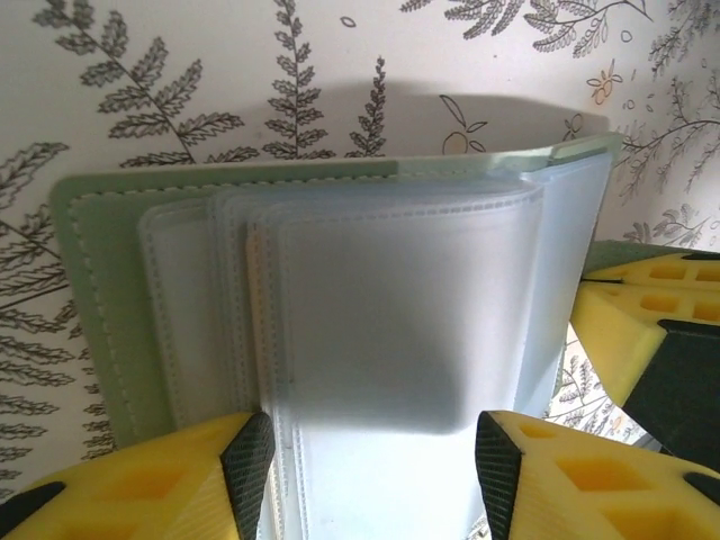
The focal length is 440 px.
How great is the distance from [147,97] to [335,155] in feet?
0.121

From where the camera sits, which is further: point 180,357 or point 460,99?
point 460,99

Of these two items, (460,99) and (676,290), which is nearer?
(460,99)

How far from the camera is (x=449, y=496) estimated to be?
131mm

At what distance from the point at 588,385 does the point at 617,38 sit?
15.3cm

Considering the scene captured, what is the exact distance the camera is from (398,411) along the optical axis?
0.105 m

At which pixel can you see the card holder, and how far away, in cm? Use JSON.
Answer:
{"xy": [107, 291], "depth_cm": 7.4}

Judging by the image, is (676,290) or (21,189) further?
(676,290)

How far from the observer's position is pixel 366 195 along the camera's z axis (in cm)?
8.5

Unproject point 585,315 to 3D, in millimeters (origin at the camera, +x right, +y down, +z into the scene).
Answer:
(78, 16, 153)

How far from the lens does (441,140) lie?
4.22 inches

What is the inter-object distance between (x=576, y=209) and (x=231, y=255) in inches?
3.98

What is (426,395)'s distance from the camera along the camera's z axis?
0.350ft

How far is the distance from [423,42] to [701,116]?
157 mm

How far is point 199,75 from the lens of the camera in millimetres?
73

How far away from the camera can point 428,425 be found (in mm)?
111

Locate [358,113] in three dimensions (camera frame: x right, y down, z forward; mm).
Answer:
(-1, -33, 92)

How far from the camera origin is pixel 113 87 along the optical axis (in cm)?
6.7
